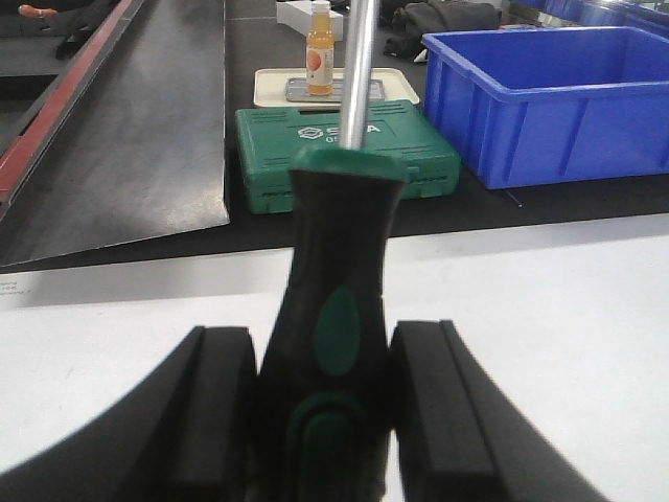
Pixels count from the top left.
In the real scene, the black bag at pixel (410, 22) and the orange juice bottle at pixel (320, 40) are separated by 0.458 meters, point to point.
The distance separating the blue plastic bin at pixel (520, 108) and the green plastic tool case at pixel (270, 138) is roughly 0.389 meters.
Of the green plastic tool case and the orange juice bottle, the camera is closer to the green plastic tool case.
